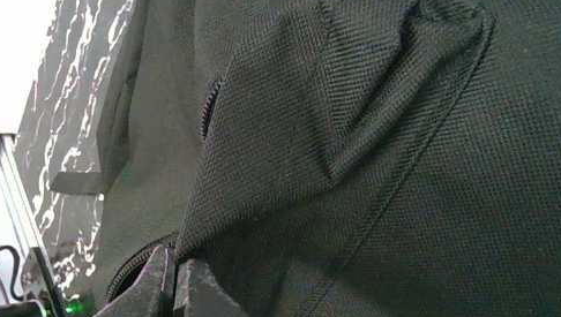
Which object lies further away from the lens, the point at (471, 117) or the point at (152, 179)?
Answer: The farther one is the point at (152, 179).
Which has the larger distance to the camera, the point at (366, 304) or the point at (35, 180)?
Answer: My answer is the point at (35, 180).
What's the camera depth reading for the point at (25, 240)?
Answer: 24.1 inches, roughly.
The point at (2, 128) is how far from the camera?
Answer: It's 27.0 inches away.
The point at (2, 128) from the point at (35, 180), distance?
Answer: I'd say 6.1 inches.
